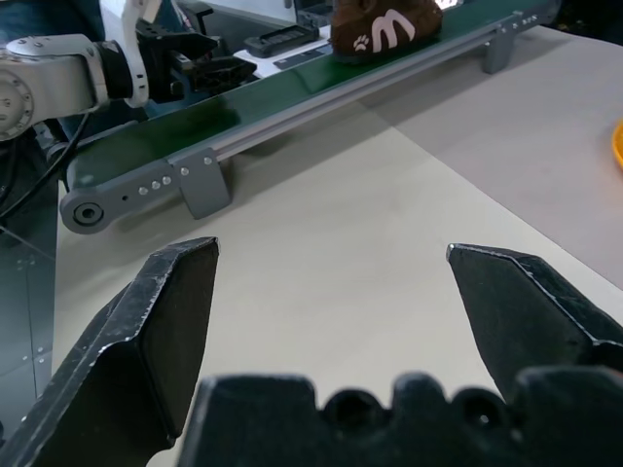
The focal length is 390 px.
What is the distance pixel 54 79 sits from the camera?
31.2 centimetres

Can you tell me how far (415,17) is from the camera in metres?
0.449

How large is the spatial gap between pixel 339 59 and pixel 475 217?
256mm

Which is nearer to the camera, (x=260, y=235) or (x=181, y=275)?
(x=181, y=275)

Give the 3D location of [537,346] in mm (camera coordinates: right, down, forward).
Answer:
(42, 21, 69)

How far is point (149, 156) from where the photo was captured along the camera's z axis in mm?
364

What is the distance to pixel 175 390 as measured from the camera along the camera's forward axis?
2.68 inches

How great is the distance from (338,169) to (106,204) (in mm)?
232

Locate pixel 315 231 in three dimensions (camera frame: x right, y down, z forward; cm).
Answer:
(0.8, -0.2, 35.4)

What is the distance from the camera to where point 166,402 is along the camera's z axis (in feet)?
0.212

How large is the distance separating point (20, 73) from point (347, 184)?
0.965 feet

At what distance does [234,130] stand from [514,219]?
0.892 ft

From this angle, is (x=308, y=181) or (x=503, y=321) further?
(x=308, y=181)

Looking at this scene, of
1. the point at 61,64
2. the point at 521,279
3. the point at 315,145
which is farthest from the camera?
the point at 315,145

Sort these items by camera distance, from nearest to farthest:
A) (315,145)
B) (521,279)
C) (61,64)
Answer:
(521,279)
(61,64)
(315,145)

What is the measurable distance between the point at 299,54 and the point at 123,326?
33.86 inches

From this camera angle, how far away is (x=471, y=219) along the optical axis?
13.27 inches

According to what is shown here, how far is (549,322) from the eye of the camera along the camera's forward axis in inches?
2.61

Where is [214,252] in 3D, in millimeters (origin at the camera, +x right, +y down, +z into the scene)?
(-24, 5, 100)

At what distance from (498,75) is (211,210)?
1.401 feet

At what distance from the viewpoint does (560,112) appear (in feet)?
1.428

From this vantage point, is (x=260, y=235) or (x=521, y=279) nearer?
(x=521, y=279)

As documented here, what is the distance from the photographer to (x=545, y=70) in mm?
508
